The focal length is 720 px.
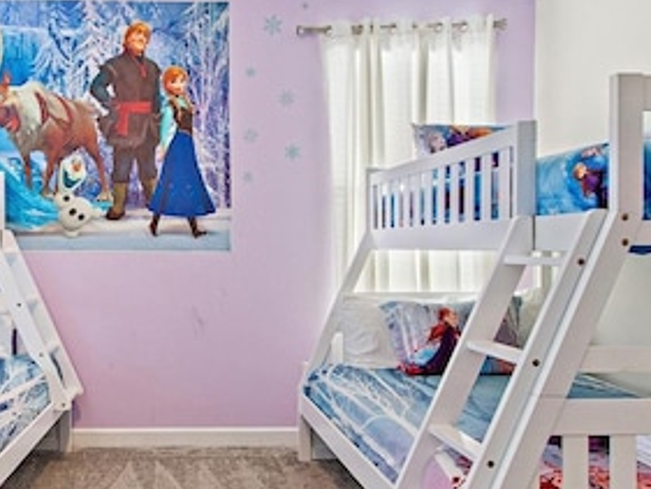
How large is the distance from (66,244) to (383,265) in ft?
4.88

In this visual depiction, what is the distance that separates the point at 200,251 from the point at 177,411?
0.77 meters

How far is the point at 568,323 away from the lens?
61.7 inches

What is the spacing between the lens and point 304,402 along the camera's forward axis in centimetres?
322

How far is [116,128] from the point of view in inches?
128

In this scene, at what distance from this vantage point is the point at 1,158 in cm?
314

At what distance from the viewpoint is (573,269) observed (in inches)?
63.2

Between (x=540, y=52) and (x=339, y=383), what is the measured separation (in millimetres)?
1890

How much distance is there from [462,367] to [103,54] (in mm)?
2269

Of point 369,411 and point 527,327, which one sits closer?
point 369,411

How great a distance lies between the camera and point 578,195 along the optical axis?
68.0 inches

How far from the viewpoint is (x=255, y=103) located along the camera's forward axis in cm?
341

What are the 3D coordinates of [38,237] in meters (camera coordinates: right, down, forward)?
(-1.35, -0.03, 3.19)

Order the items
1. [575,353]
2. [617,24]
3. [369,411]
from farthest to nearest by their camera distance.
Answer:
[617,24]
[369,411]
[575,353]

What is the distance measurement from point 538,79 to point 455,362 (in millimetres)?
2201

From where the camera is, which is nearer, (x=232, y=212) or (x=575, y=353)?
(x=575, y=353)

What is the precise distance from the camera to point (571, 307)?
5.18 feet

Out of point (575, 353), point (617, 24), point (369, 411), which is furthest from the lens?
point (617, 24)

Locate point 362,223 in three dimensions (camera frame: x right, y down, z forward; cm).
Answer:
(15, -10, 347)

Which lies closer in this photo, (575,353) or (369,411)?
(575,353)

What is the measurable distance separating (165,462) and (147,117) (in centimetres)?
158

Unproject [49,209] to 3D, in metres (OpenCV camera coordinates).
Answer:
(-1.30, -0.16, 3.20)

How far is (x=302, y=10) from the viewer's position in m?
3.44
